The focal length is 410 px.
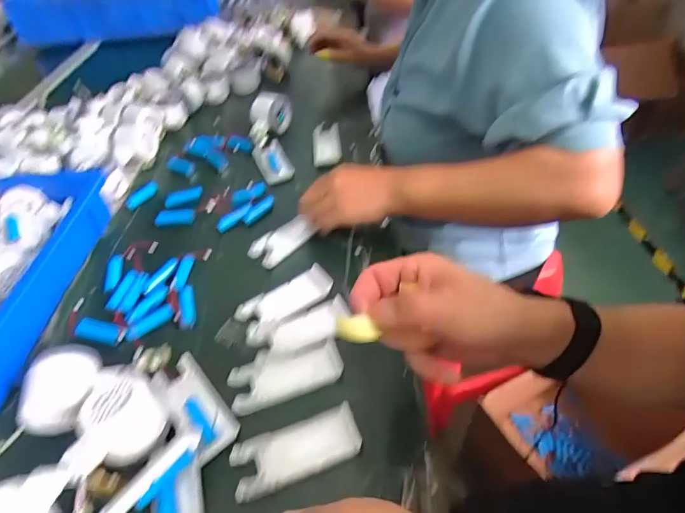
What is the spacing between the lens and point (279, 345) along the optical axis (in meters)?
0.422

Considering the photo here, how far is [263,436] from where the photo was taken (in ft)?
1.167

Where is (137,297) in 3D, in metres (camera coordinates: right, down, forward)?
(-0.243, 0.049, 0.485)

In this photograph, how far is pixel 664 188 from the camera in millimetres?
1678

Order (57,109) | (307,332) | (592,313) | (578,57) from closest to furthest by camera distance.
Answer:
(592,313)
(307,332)
(578,57)
(57,109)

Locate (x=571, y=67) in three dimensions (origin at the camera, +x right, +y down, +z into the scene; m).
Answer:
(0.281, -0.231, 0.514)

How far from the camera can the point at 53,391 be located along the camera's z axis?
370 millimetres

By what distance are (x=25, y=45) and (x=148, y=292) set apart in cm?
139.7

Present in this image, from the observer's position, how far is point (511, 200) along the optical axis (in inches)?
16.65

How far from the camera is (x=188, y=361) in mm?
417

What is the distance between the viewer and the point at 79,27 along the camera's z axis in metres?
1.282

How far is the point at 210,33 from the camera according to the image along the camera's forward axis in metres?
0.950

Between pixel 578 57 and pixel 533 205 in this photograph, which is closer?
pixel 533 205

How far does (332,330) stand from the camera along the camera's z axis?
43.3 centimetres

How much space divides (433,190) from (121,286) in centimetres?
38.6

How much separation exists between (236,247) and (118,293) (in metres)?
0.154

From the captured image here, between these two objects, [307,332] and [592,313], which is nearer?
[592,313]

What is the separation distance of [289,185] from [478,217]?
0.315m

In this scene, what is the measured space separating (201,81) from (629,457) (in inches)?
51.75

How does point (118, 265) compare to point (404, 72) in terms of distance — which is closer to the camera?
point (118, 265)

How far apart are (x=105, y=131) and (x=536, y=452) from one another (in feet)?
3.995

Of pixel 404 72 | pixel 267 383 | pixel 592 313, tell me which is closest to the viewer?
pixel 592 313

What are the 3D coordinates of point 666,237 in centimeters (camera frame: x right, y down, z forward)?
(118.8, -7.1, 154.6)
